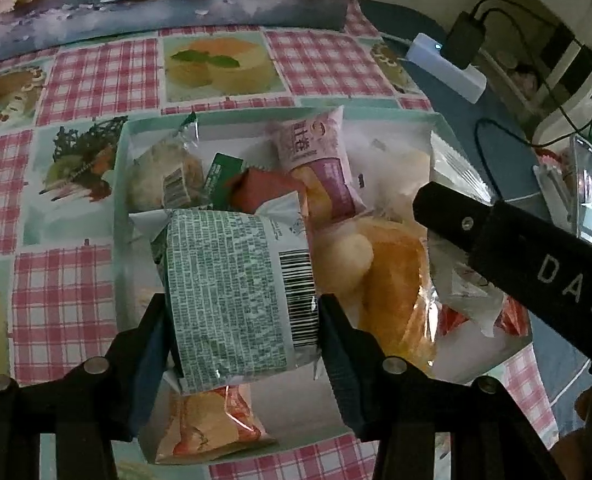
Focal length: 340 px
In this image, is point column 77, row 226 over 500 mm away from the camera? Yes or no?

No

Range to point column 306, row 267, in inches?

That's 4.4 in.

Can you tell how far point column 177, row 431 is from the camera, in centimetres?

Somewhere near 14.6 cm.

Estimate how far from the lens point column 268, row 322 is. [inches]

About 4.1 in.

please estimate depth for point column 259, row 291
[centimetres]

Close to 10.6 cm.

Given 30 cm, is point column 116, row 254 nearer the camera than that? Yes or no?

Yes

